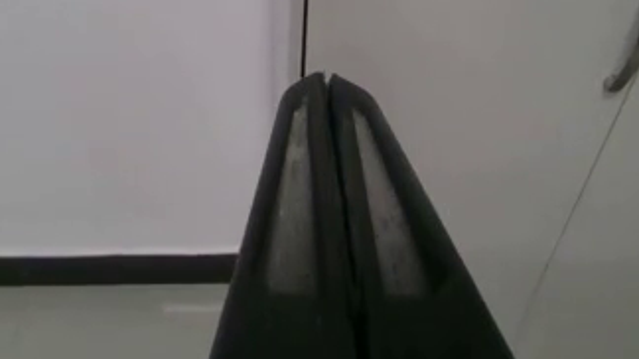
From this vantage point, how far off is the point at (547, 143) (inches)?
15.9

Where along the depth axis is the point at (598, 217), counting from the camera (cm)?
46.1

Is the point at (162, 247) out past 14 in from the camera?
yes

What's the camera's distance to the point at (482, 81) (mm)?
361

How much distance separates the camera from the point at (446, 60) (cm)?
34.6

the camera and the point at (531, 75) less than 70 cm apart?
yes

